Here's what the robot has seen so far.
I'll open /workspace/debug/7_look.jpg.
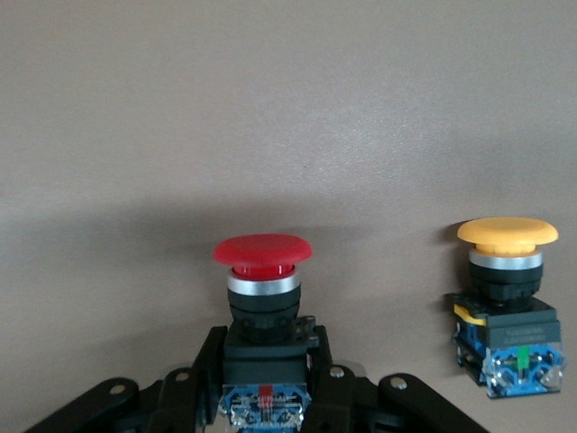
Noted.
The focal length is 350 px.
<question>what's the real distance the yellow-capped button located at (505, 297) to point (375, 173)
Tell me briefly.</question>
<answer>Roughly 7.9 cm in a straight line.</answer>
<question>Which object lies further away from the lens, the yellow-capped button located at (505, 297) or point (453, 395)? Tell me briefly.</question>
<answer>Point (453, 395) is farther.</answer>
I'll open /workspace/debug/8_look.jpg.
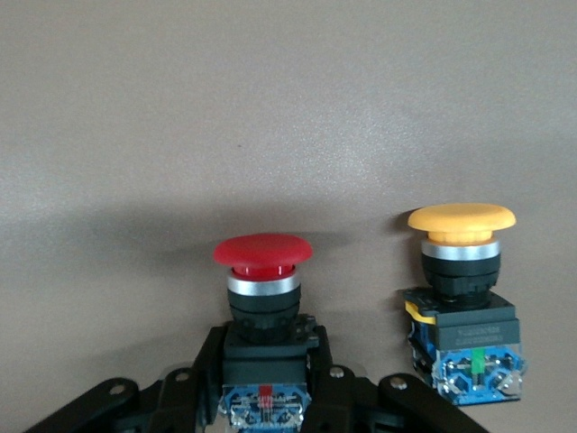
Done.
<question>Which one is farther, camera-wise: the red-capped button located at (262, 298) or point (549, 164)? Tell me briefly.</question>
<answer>Point (549, 164) sits farther back.</answer>
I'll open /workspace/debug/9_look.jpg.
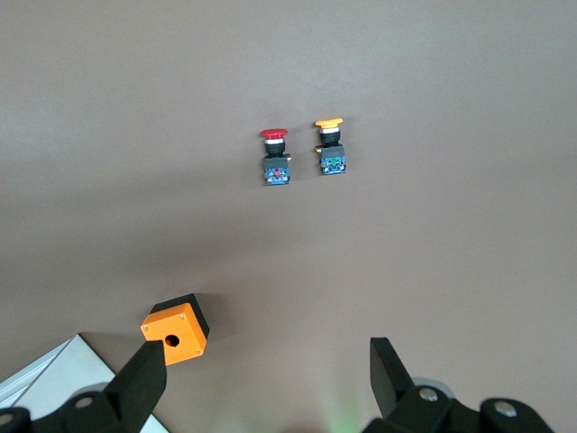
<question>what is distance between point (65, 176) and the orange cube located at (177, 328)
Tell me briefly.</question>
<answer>Looks like 28.0 cm.</answer>
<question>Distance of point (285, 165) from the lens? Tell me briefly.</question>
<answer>49.6 cm from the camera.</answer>
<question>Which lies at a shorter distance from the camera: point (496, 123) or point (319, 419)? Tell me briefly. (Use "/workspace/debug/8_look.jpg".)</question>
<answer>It's point (319, 419).</answer>
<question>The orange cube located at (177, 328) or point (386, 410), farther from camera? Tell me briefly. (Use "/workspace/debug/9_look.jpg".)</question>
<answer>Looks like the orange cube located at (177, 328).</answer>
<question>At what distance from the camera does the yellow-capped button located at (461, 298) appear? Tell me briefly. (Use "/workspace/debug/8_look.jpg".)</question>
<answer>Depth: 13.4 cm.</answer>
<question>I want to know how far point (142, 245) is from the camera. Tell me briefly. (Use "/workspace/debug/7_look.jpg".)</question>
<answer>Around 16.8 cm.</answer>
